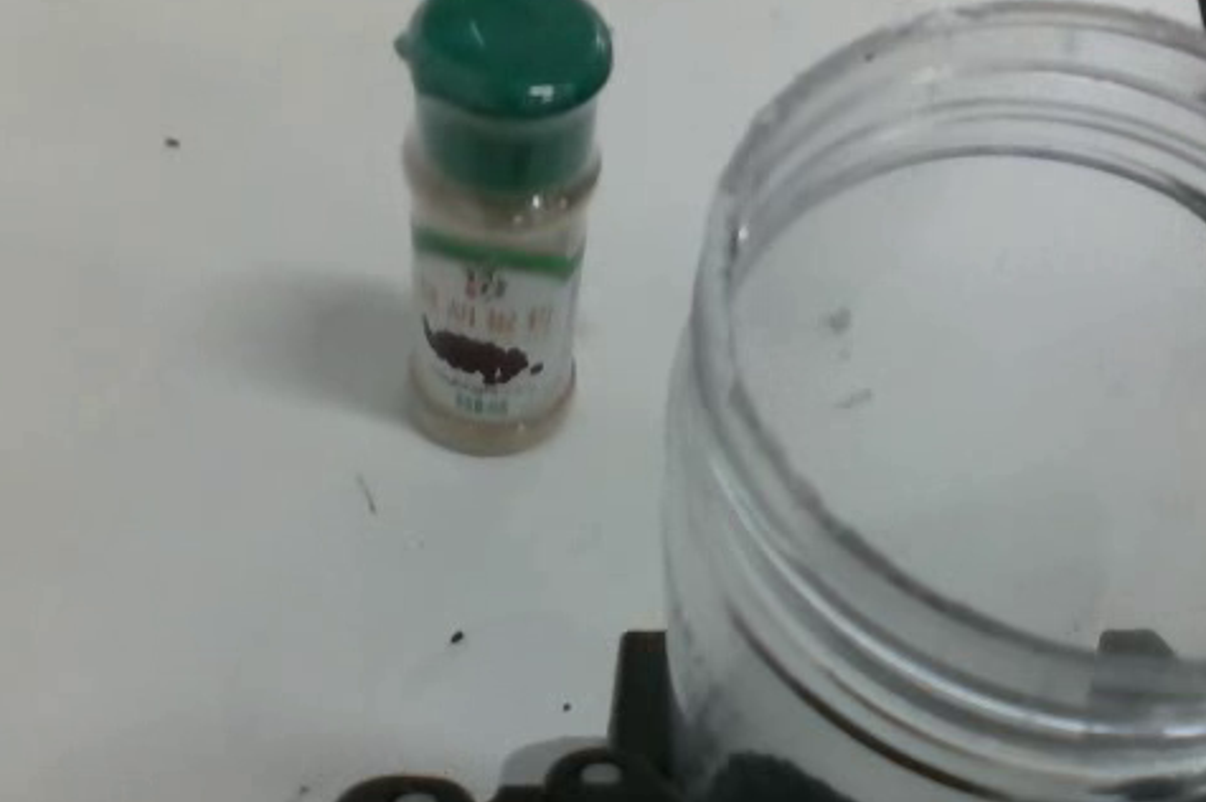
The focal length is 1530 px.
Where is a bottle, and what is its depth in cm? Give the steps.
Pixel: (509, 54)
Edge pixels: (412, 213), (585, 213)
Apparent size = 585 − 412 = 173 px
Real size ≈ 3.3 cm
Depth = focal length × real size / apparent size = 1530 × 3.3 / 173 = 29.2 cm
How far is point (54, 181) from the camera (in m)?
0.382
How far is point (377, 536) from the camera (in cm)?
33.3
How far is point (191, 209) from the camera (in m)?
0.381
